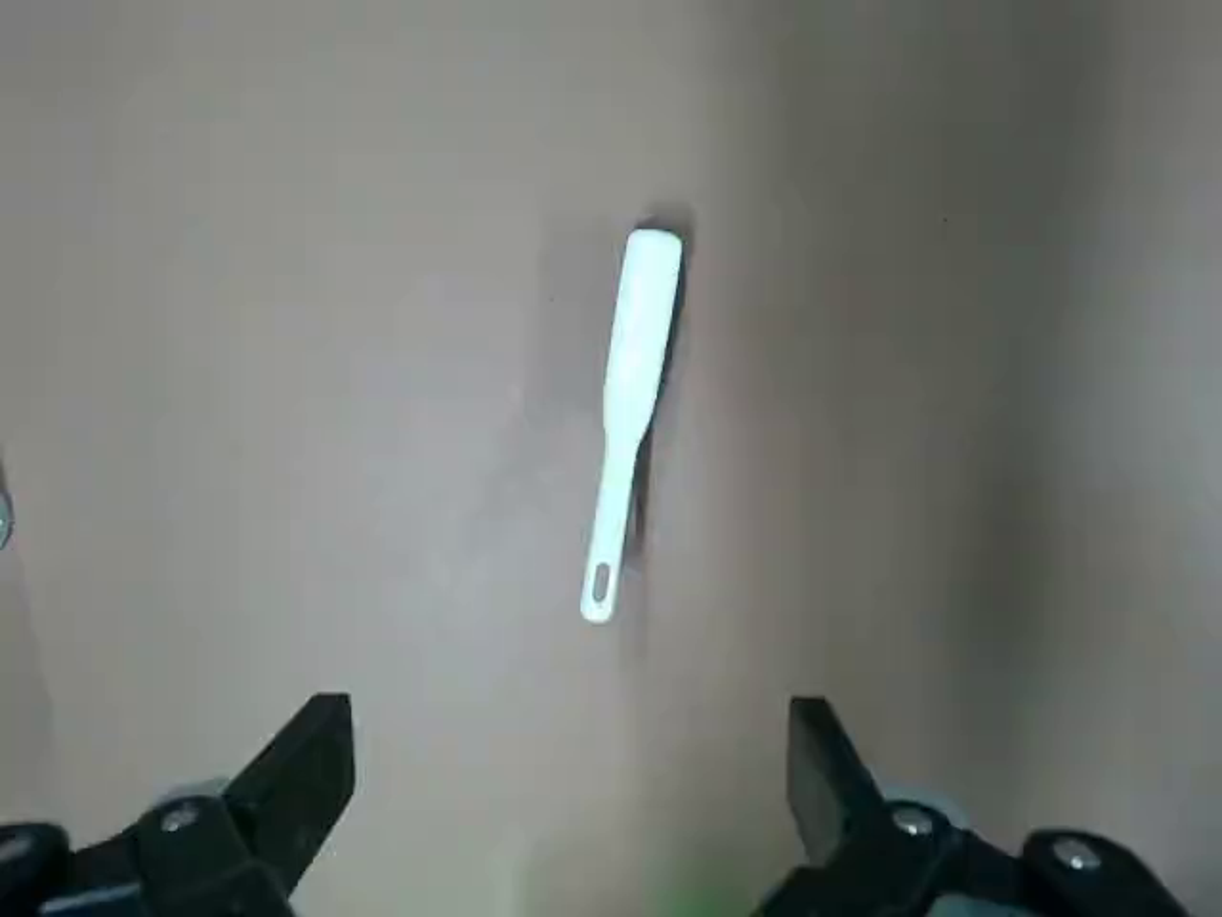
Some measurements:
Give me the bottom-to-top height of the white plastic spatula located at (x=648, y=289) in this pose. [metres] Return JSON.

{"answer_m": 0.078}

